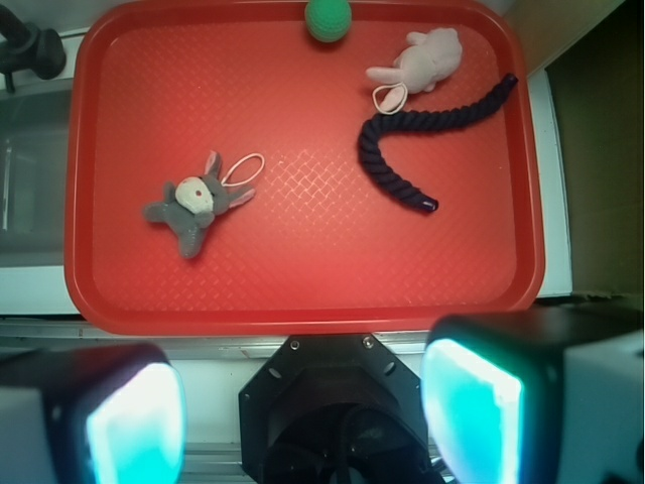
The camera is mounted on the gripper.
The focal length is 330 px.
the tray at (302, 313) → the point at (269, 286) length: 3.6 cm.
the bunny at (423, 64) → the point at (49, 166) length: 34.6 cm.
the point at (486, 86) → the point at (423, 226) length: 14.7 cm.
